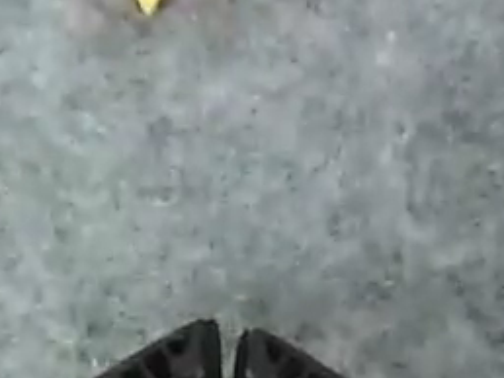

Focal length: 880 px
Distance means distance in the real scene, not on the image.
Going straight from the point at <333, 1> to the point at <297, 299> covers 5 centimeters.
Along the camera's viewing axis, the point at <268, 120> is 14 centimeters out.
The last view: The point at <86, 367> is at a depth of 14 centimeters.
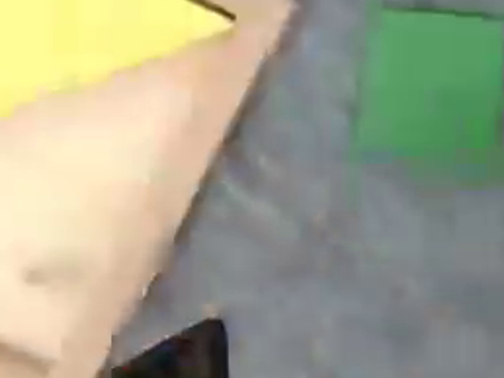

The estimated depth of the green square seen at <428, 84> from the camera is 22 centimeters.
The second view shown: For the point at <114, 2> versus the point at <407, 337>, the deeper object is the point at <407, 337>.
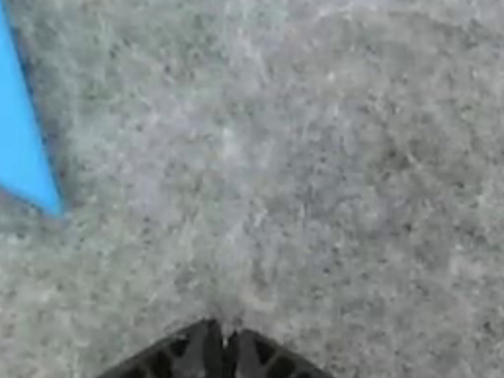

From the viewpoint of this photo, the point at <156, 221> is 15 centimeters away.
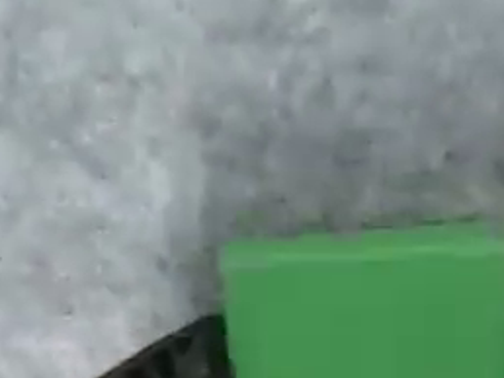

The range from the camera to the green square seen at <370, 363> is 12 centimeters.
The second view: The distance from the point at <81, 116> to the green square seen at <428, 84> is 9 centimeters.
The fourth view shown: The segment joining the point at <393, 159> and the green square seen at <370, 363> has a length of 3 centimeters.
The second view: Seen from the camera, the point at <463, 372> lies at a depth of 26 centimeters.
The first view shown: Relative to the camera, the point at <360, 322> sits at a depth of 14 centimeters.
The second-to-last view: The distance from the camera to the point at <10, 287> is 14 centimeters.
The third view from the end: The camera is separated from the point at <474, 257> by 25 centimeters.
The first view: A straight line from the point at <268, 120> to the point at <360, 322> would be 4 centimeters long.
